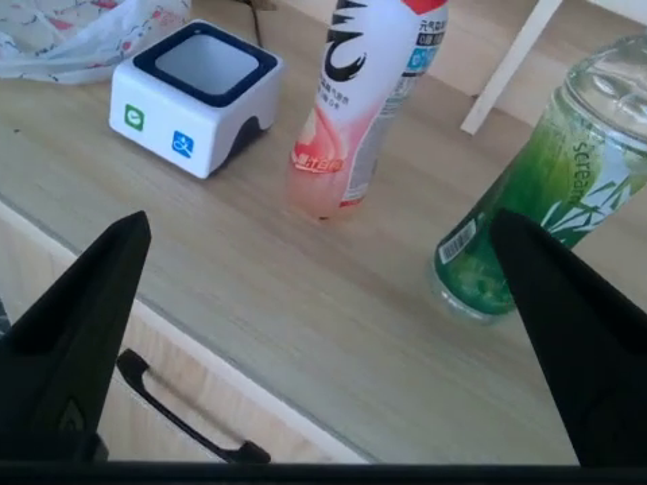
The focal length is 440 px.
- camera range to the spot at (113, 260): 9.9 centimetres.
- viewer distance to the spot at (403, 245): 37.3 centimetres.
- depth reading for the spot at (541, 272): 10.6 centimetres.
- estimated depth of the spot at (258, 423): 28.2 centimetres.
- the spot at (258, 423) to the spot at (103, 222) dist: 17.5 centimetres.
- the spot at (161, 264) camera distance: 29.6 centimetres.
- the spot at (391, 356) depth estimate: 30.3 centimetres.
